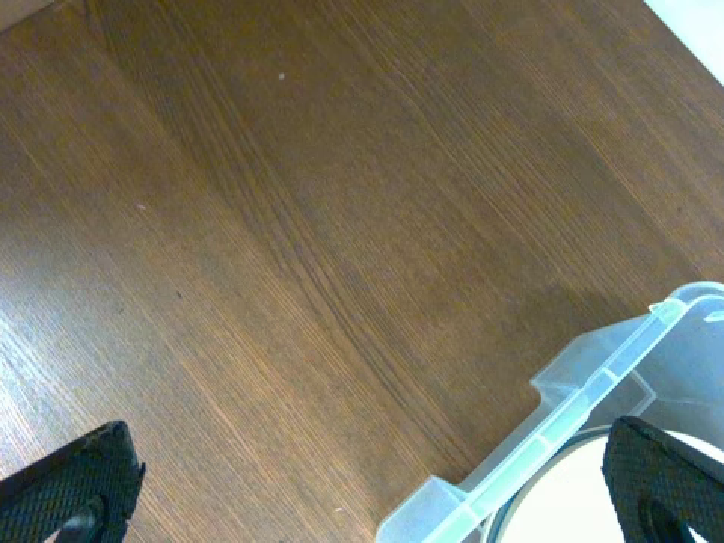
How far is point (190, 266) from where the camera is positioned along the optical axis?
38.5 centimetres

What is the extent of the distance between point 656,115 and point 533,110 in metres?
0.117

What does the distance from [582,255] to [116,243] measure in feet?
1.234

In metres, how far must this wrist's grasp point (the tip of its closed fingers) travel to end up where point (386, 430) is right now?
0.288

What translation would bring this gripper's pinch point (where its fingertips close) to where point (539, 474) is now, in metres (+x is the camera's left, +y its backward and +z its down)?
(-0.105, -0.195, 0.089)

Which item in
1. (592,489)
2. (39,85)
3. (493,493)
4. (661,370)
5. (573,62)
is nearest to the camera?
(493,493)

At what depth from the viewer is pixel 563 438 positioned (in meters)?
0.240

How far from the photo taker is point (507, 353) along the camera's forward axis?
38.5cm

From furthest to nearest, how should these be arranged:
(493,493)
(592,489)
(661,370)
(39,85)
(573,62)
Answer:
(573,62) > (39,85) > (661,370) > (592,489) > (493,493)

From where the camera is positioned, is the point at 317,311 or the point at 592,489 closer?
the point at 592,489

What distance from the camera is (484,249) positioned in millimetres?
400

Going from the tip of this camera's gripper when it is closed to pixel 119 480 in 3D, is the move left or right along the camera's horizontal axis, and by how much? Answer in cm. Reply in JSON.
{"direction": "left", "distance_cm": 4.7}

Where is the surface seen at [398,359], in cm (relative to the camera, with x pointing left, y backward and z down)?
(-2.9, -38.0, 6.8)

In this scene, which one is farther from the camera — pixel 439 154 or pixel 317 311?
pixel 439 154

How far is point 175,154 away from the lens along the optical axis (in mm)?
402

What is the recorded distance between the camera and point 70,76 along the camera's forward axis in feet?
1.346

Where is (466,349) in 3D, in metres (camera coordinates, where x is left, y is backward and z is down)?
(-0.083, -0.384, 0.061)

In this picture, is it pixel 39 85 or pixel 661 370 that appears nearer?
pixel 661 370

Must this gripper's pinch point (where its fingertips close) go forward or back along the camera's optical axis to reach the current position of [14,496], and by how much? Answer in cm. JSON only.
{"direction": "back", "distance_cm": 2.9}

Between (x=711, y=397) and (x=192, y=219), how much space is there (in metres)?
0.400

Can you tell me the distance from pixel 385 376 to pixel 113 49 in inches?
13.94

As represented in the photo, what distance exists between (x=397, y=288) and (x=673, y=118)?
0.989 ft

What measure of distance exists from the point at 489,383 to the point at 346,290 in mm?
134

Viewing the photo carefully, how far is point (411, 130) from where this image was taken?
417 millimetres

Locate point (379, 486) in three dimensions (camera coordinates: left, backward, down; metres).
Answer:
(-0.013, -0.362, 0.159)

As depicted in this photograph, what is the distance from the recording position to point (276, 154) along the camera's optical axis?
40.6 cm

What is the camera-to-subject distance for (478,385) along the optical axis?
0.379 metres
